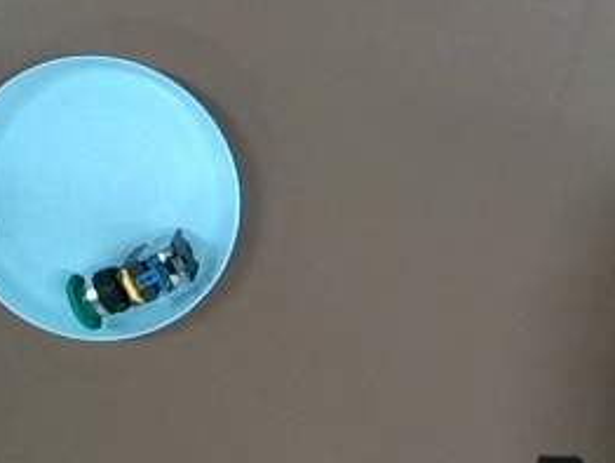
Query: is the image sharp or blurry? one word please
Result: blurry
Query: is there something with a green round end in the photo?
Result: yes, there is
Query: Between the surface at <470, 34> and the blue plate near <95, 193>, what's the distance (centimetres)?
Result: 26.5cm
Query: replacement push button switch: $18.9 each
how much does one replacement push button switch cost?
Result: one replacement push button switch costs $18.9.
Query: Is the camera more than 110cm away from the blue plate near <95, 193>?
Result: nope
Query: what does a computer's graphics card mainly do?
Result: it renders images and video so they can be shown on a screen.
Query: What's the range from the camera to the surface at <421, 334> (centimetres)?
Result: 61.7cm
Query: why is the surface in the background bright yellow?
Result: it isn't yellow, the surface is a brownish grey.
